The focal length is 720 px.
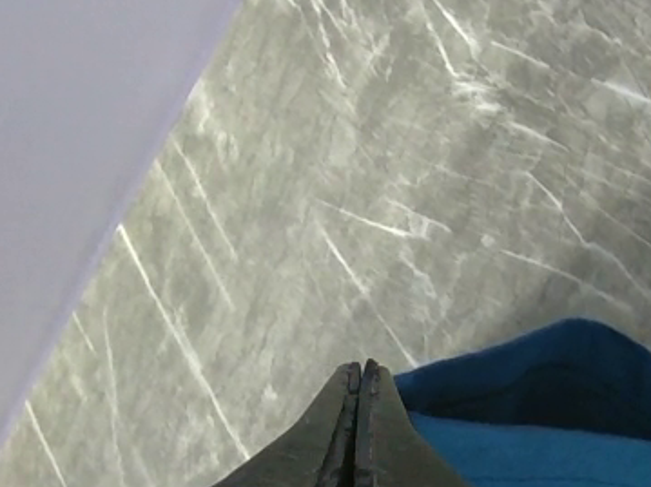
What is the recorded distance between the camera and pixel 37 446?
18.44 inches

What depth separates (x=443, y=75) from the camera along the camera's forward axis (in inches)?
11.81

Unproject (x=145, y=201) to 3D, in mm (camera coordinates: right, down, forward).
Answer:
(-97, -22, 399)

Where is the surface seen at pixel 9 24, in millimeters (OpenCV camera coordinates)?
(-121, -84, 290)

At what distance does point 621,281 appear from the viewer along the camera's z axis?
0.868 feet

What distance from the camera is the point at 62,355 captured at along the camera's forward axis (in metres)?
0.45

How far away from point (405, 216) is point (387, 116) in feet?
0.14

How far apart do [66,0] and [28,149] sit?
0.243 ft

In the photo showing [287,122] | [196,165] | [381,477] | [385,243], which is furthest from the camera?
[196,165]

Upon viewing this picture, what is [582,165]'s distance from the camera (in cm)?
27.0

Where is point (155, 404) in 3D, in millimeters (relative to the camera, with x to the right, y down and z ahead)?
(-96, 92, 406)

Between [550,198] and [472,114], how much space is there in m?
0.05

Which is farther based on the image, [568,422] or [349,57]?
[349,57]

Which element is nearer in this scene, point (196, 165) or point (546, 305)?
point (546, 305)

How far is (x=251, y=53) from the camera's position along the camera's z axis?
0.35m

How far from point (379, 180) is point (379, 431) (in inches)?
8.84

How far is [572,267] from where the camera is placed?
0.28 meters

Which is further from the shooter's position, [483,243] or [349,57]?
[349,57]

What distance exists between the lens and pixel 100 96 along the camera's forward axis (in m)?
0.35

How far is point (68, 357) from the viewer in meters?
0.44

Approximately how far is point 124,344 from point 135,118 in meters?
0.13

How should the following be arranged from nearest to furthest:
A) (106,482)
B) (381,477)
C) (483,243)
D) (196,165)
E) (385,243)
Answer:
(381,477), (483,243), (385,243), (196,165), (106,482)
